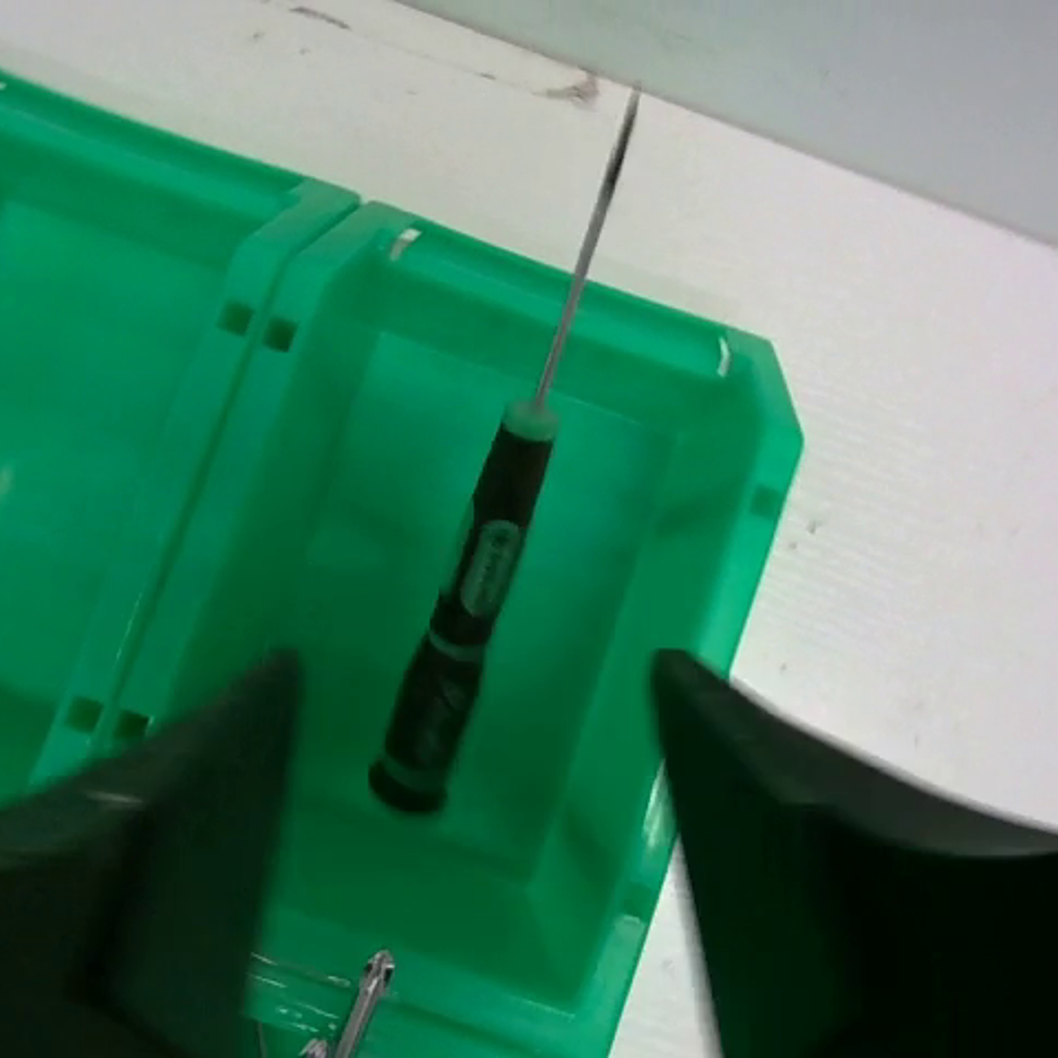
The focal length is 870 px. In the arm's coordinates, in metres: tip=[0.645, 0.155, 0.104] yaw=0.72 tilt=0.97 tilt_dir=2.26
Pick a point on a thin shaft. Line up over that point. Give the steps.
Thin shaft: at (629, 122)
Where the gripper would land: (463, 663)
Gap right in the picture: about 0.055 m
Gap up in the picture: about 0.170 m
Picture right, in the arm's axes = (cos(yaw), sin(yaw)) = (cos(0.72), sin(0.72)) = (0.752, 0.659)
Picture up, in the arm's axes = (-sin(yaw), cos(yaw)) = (-0.659, 0.752)
Move = gap right * picture right + gap up * picture up = 0.055 * (0.752, 0.659) + 0.170 * (-0.659, 0.752) = (-0.071, 0.164) m
New position = tip + move = (0.645, 0.155) + (-0.071, 0.164) = (0.574, 0.319) m
Length of the move = sqrt((-0.071)^2 + 0.164^2) = 0.179 m
Lined up before moving (within 0.02 m)? 0.179 >= 0.02, so no
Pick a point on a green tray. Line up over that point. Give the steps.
Green tray: at (510, 904)
Where the gripper would land: (463, 663)
Gap right in the picture: about 0.013 m
Gap up in the picture: about -0.063 m
Picture right, in the arm's axes = (cos(yaw), sin(yaw)) = (cos(0.72), sin(0.72)) = (0.752, 0.659)
Picture up, in the arm's axes = (-sin(yaw), cos(yaw)) = (-0.659, 0.752)
Move = gap right * picture right + gap up * picture up = 0.013 * (0.752, 0.659) + (-0.063) * (-0.659, 0.752) = (0.051, -0.039) m
New position = tip + move = (0.645, 0.155) + (0.051, -0.039) = (0.696, 0.116) m
Length of the move = sqrt(0.051^2 + (-0.039)^2) = 0.064 m
Lined up before moving (within 0.02 m)? 0.064 >= 0.02, so no
